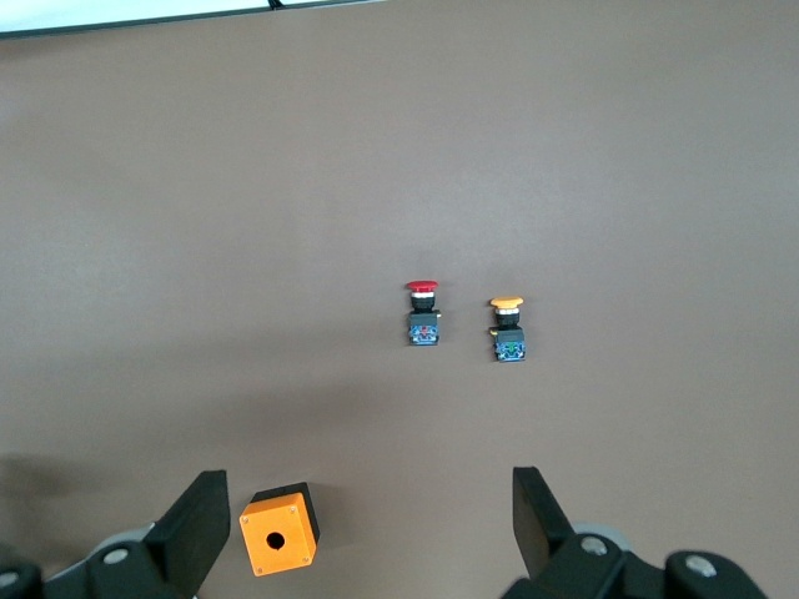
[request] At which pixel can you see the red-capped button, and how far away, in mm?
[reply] (425, 312), 596 mm
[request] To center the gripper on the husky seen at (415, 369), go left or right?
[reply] not found
